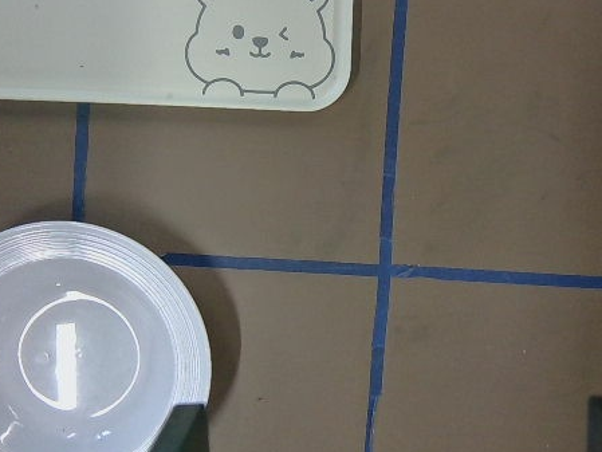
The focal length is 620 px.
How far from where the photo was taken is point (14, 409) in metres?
0.519

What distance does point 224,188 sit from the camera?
503mm

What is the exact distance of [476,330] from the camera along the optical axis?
0.504 meters

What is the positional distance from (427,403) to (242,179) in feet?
0.775

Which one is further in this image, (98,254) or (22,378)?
(22,378)

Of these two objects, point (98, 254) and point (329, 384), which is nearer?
point (98, 254)

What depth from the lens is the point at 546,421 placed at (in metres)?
0.509

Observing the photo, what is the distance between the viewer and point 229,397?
0.522m

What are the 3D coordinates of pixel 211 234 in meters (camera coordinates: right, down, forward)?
(-0.072, 0.006, 0.508)

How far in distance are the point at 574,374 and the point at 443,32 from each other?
29.8 cm

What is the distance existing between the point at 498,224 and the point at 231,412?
26.5 centimetres

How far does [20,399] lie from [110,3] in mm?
321

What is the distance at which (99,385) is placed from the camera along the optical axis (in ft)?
1.710

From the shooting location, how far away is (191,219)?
1.666 feet

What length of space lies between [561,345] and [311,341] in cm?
20.3

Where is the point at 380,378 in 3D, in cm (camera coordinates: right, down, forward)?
(6.5, 12.4, 51.3)

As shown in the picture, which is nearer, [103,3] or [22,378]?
[103,3]

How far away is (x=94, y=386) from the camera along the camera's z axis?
52.2cm

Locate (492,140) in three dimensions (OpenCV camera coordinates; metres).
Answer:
(0.153, -0.068, 0.487)

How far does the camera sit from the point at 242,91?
0.492 m

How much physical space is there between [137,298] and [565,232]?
0.342 metres
